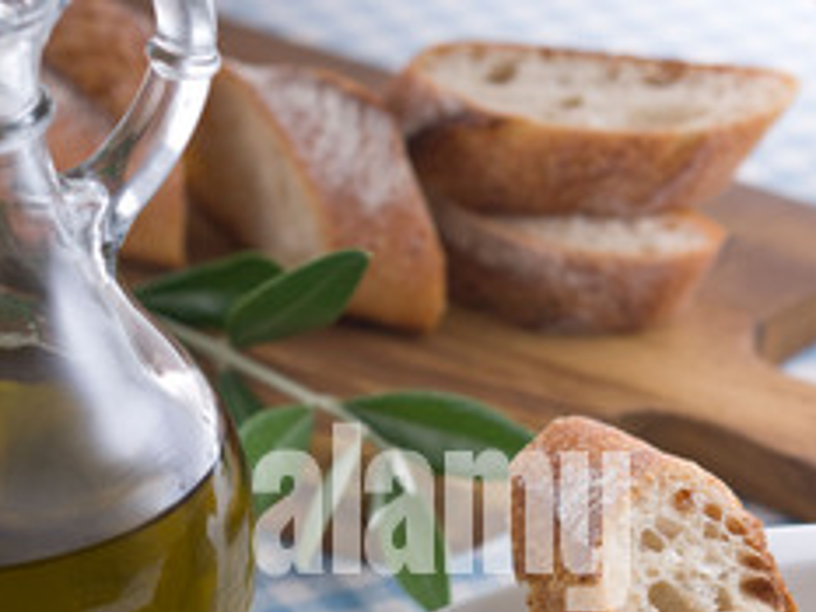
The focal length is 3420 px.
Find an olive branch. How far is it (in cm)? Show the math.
Pixel: (295, 410)
Edge pixels: (190, 267), (450, 599)
Size in pixels = √((450 - 190)² + (599 - 267)²) = 422 px
Actual size ≈ 8.0 cm
Depth = focal length · actual size / size in pixels = 3420 · 8.0 / 422 = 64.8 cm
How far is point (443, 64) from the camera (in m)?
0.757
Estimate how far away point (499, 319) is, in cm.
74.2
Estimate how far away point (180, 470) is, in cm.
55.8
